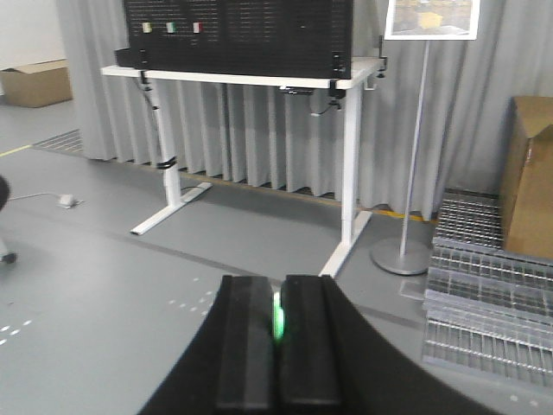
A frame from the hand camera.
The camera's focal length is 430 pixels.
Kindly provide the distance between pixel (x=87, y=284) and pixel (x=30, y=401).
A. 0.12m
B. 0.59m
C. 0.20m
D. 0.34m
B
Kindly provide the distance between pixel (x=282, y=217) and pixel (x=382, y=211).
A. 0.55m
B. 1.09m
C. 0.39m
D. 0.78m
A
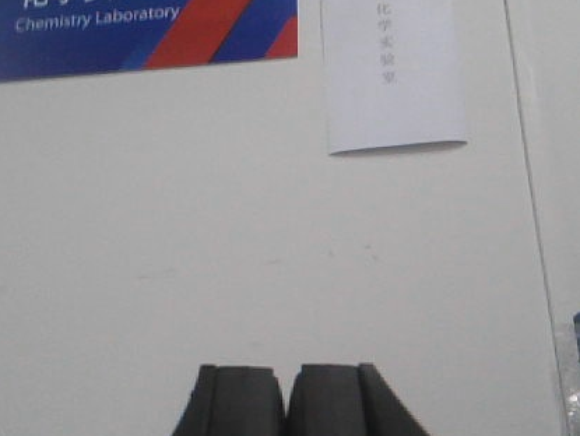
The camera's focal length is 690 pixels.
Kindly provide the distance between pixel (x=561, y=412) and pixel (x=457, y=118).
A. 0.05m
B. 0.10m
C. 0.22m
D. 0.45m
D
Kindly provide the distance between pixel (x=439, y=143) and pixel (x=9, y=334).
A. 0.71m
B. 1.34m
A
